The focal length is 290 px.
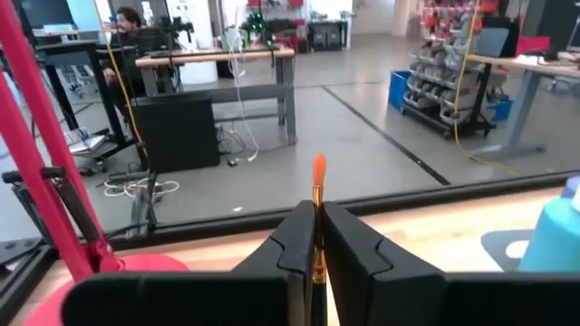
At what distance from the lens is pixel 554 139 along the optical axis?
8.877ft

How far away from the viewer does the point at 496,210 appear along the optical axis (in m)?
0.41

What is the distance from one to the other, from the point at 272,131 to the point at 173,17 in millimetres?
1436

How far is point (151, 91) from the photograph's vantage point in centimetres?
235.5

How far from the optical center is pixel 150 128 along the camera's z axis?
212.7 cm

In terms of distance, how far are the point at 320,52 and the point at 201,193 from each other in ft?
17.33

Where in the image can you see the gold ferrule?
(316, 264)

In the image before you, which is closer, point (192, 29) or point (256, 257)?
point (256, 257)

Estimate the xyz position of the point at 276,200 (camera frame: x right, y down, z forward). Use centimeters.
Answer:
(-10.4, 23.3, 196.3)

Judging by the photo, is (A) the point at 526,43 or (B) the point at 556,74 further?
(A) the point at 526,43

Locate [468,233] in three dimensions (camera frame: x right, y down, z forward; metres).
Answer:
(0.227, 0.087, 0.375)

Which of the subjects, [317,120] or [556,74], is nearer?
[556,74]

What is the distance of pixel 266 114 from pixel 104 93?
1.36m

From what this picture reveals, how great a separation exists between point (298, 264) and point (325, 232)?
3.5 centimetres

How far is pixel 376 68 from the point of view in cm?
534.6

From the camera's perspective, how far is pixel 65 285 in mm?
287

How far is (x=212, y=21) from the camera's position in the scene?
13.388 feet

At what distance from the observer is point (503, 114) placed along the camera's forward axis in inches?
113.88
